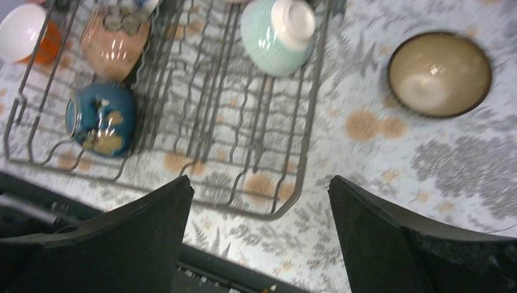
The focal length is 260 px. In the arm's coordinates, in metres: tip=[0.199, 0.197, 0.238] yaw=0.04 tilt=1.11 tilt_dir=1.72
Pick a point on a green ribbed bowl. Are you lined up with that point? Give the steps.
Green ribbed bowl: at (278, 60)
Where the gripper would land if it went straight down: (296, 198)
Error right in the picture ≈ -0.011 m
Error up in the picture ≈ 0.175 m
Picture right, in the arm's axes = (cos(yaw), sin(yaw)) = (cos(0.04), sin(0.04)) = (0.999, 0.040)
Picture up, in the arm's axes = (-sin(yaw), cos(yaw)) = (-0.040, 0.999)
Move = error right * picture right + error up * picture up = -0.011 * (0.999, 0.040) + 0.175 * (-0.040, 0.999) = (-0.018, 0.174) m
New position = tip + move = (0.199, 0.197) + (-0.018, 0.174) = (0.181, 0.371) m
Distance to move = sqrt((-0.018)^2 + 0.174^2) = 0.175 m
Lined up (within 0.02 m)? 0.175 >= 0.02, so no
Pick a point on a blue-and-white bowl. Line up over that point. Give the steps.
Blue-and-white bowl: at (277, 21)
Where the gripper would land if it went straight down: (296, 198)
Error right in the picture ≈ -0.008 m
Error up in the picture ≈ 0.210 m
Picture right, in the arm's axes = (cos(yaw), sin(yaw)) = (cos(0.04), sin(0.04)) = (0.999, 0.040)
Picture up, in the arm's axes = (-sin(yaw), cos(yaw)) = (-0.040, 0.999)
Move = error right * picture right + error up * picture up = -0.008 * (0.999, 0.040) + 0.210 * (-0.040, 0.999) = (-0.016, 0.209) m
New position = tip + move = (0.199, 0.197) + (-0.016, 0.209) = (0.183, 0.406) m
Distance to move = sqrt((-0.016)^2 + 0.209^2) = 0.210 m
Lined up before the move (within 0.02 m)? 0.210 >= 0.02, so no
